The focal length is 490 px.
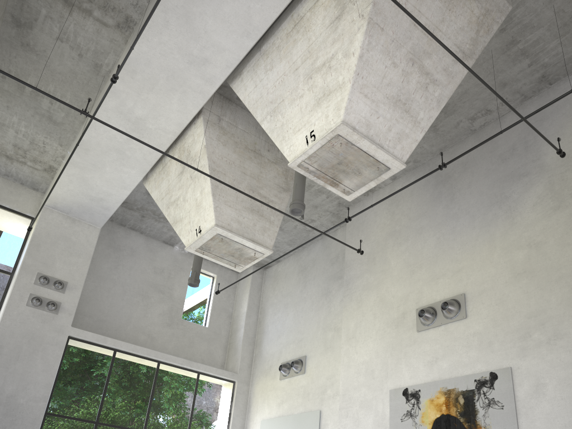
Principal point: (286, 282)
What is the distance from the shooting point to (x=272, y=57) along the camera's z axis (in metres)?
7.27

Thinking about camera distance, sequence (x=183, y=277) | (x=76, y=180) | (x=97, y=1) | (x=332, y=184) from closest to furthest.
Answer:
(x=332, y=184) < (x=97, y=1) < (x=76, y=180) < (x=183, y=277)

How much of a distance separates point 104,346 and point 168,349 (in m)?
2.10

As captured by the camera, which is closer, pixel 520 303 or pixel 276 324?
pixel 520 303

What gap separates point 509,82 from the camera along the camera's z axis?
838 centimetres

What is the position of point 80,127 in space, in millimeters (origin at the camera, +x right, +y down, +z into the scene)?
(-4334, -3277, 10330)

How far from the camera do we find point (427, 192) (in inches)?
392

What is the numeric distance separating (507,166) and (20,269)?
10280 millimetres

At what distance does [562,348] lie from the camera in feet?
22.1

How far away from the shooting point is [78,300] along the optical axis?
1160cm

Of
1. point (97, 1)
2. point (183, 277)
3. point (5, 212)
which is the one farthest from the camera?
point (5, 212)

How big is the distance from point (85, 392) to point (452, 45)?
27257 mm

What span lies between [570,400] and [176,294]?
1040 cm

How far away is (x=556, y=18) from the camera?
7.31 m

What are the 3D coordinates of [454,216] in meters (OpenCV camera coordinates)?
(3.15, -1.23, 9.14)

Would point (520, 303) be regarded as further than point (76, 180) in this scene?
No

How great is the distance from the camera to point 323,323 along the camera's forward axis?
1204 centimetres

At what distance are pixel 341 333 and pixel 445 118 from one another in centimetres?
505

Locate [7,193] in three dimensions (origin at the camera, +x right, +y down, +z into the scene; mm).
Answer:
(-6890, -2207, 12141)

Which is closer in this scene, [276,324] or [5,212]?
[276,324]

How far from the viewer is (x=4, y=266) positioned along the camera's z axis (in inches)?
1179

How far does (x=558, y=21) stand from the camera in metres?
7.34

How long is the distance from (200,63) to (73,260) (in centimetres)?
629
